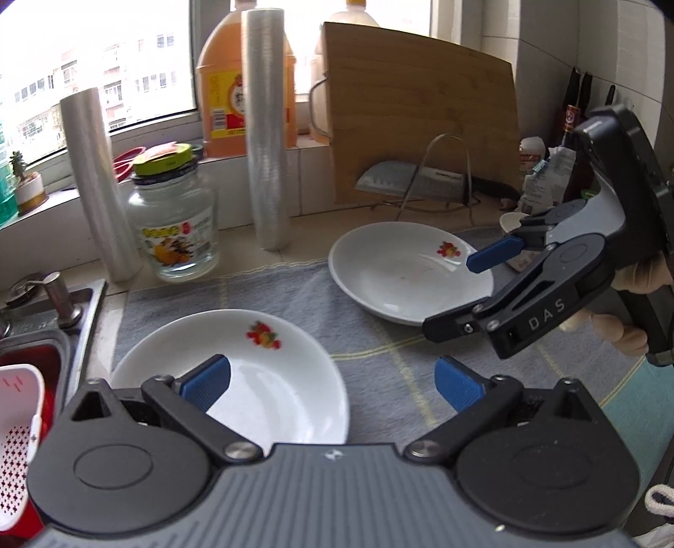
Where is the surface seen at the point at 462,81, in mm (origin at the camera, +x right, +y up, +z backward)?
(202, 317, -386)

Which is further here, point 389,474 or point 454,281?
point 454,281

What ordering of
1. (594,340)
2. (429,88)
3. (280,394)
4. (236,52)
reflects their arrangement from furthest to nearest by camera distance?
(429,88), (236,52), (594,340), (280,394)

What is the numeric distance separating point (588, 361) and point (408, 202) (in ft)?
1.196

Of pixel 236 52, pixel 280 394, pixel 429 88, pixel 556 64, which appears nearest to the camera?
pixel 280 394

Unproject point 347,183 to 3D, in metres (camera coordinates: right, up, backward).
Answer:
(0.017, 0.128, -0.387)

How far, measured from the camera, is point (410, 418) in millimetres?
224

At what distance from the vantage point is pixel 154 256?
325 mm

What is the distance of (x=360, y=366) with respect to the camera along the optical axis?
0.263 m

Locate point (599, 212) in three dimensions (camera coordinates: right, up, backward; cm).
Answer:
(16.5, 4.4, -13.9)

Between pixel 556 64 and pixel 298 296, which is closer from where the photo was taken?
pixel 298 296

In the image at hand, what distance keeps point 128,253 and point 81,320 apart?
0.359 ft

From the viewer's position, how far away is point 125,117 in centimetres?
40.7

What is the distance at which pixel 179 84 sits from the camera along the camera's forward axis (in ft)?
1.353

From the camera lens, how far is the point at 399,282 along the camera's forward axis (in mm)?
351

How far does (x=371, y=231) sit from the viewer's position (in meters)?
0.391

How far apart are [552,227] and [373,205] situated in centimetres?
35.4

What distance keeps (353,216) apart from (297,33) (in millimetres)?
344

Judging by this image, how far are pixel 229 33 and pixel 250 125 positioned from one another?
6.38 inches

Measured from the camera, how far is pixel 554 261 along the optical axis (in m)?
0.137

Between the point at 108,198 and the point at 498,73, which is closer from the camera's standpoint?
the point at 108,198

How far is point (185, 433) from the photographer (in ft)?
0.215

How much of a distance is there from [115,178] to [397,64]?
399 mm
